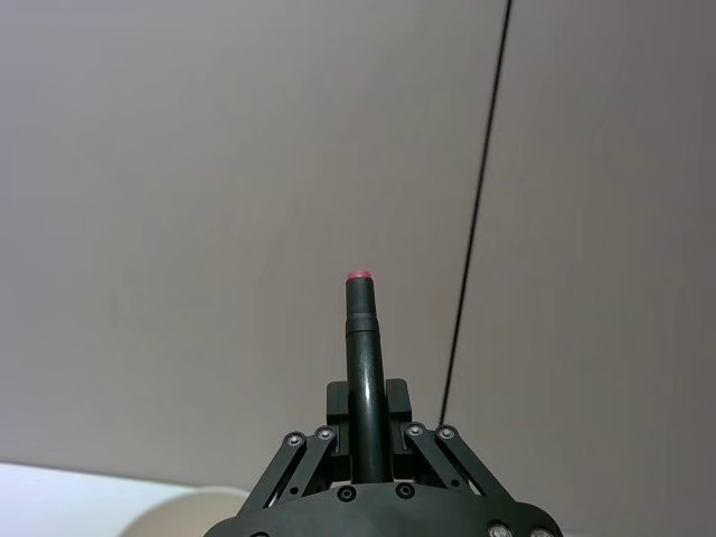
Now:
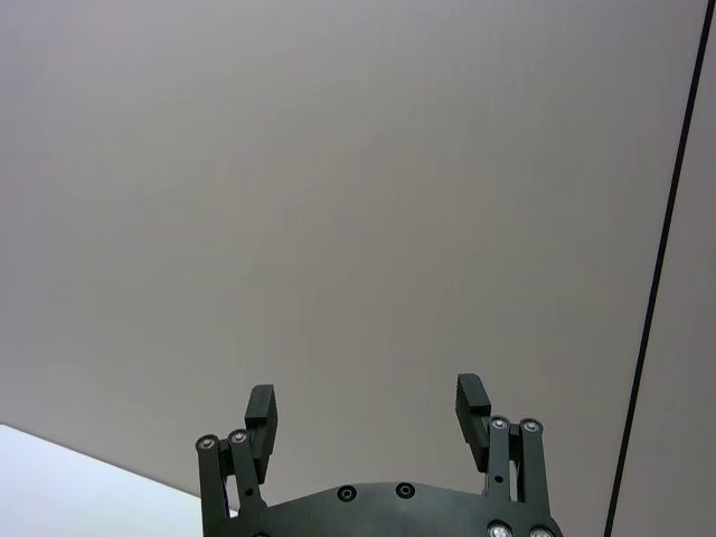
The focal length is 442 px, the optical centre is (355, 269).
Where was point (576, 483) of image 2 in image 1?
[416, 408]
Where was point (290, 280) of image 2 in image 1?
[147, 252]
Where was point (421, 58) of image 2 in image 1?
[265, 26]
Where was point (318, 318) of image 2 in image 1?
[181, 288]
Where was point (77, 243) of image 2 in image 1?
out of view
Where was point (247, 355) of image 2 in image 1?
[109, 330]
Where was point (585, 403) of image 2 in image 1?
[421, 344]
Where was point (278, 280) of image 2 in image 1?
[134, 253]
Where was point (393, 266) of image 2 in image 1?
[251, 236]
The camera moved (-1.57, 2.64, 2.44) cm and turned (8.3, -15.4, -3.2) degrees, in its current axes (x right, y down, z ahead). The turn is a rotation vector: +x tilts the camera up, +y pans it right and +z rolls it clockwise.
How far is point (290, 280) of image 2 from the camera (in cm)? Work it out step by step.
In image 1: (147, 252)
Lens distortion: small
Without the rotation = (147, 252) rotated by (-8.3, 15.4, 3.2) degrees = (278, 308)
Disparity in y = 308 - 280 = 28 px
Pixels from centre = 308 - 269 = 39 px
Depth = (focal length × move down - pixels from centre × move ahead) / disparity = (442 × 2.64 - 39 × 2.44) / 28 = (1166.88 - 95.16) / 28 = 1071.72 / 28 = 38.3 cm
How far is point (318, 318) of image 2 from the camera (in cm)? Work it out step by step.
In image 1: (181, 288)
Lens distortion: small
Without the rotation = (181, 288) rotated by (-8.3, 15.4, 3.2) degrees = (304, 344)
Disparity in y = 344 - 318 = 26 px
Pixels from centre = 344 - 269 = 75 px
Depth = (focal length × move down - pixels from centre × move ahead) / disparity = (442 × 2.64 - 75 × 2.44) / 26 = (1166.88 - 183) / 26 = 983.88 / 26 = 37.8 cm
